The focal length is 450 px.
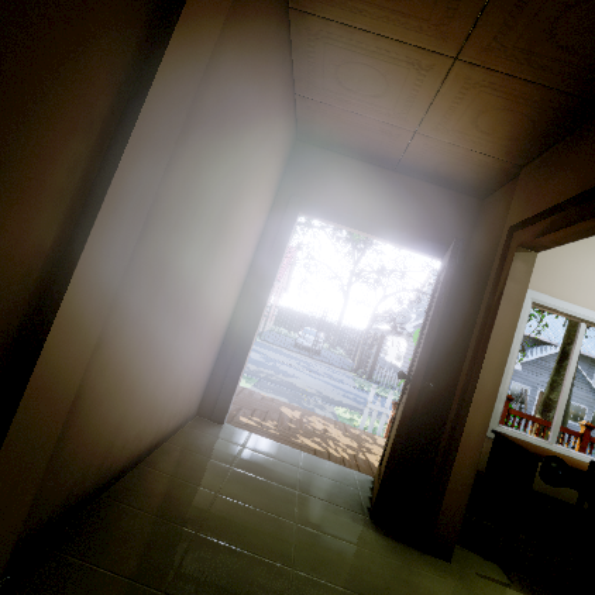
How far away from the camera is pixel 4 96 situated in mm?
861

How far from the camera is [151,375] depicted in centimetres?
245

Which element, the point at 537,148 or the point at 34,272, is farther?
the point at 537,148

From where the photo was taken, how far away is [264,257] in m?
4.30

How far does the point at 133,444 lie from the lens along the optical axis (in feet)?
8.48

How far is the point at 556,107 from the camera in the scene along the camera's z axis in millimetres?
2544

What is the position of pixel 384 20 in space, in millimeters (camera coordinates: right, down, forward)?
(467, -1492, 2305)

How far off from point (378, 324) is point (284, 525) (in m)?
35.2

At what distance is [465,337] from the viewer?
3.57 m

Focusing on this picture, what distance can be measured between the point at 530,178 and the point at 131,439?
3085 mm

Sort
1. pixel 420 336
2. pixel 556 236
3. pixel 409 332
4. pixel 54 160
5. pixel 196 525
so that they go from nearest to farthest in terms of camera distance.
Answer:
pixel 54 160
pixel 196 525
pixel 556 236
pixel 420 336
pixel 409 332

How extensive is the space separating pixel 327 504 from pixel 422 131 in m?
2.81

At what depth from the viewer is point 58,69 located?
0.97 m

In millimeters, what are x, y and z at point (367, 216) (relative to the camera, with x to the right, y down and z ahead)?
(675, -787, 4293)

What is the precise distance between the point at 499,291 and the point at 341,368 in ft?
73.0

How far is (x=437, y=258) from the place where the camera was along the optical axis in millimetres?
4298

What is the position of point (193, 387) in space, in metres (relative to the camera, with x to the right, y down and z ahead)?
(-0.82, 0.70, 3.65)

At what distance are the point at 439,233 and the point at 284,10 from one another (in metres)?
2.55

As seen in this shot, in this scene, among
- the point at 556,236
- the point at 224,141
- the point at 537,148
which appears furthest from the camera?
the point at 537,148

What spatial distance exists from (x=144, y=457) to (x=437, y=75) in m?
2.97

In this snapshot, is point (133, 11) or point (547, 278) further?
point (547, 278)

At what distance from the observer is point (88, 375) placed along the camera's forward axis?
170 cm

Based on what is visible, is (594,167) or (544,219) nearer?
(594,167)
